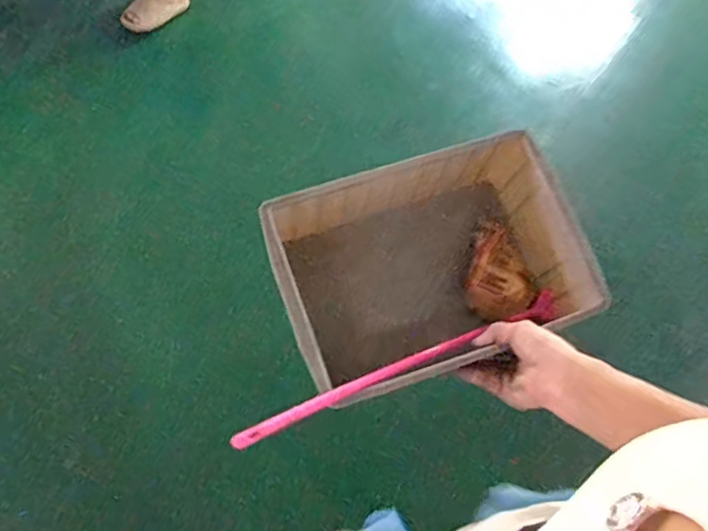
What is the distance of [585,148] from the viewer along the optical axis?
2.12 m

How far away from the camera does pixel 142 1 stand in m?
1.88

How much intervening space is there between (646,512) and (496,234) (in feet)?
1.37

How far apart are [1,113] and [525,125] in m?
1.71

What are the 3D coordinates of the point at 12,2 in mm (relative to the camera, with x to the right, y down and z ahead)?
(-1105, -852, 1960)

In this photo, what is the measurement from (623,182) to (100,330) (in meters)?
1.77

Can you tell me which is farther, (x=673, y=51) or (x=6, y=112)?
(x=673, y=51)

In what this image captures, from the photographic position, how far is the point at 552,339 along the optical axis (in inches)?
20.27

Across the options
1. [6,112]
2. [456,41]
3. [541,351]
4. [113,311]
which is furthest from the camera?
[456,41]

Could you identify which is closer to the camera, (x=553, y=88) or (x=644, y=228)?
(x=644, y=228)

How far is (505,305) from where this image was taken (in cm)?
64.8

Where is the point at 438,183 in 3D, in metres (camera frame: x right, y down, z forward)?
(0.100, -0.097, 0.712)

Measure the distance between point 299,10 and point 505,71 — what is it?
91.0cm

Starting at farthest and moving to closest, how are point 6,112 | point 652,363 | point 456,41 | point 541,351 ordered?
point 456,41
point 6,112
point 652,363
point 541,351

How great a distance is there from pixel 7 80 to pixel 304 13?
112.7 centimetres

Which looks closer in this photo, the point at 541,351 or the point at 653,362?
the point at 541,351

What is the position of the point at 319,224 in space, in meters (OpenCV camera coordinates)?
(-0.040, -0.046, 0.686)

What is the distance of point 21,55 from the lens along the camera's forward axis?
6.304 feet

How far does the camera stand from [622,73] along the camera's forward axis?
199.0 centimetres

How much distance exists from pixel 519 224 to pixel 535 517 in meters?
0.34

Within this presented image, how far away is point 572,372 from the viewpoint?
493 millimetres

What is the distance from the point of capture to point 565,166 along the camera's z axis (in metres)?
2.19

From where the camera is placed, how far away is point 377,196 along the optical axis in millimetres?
714
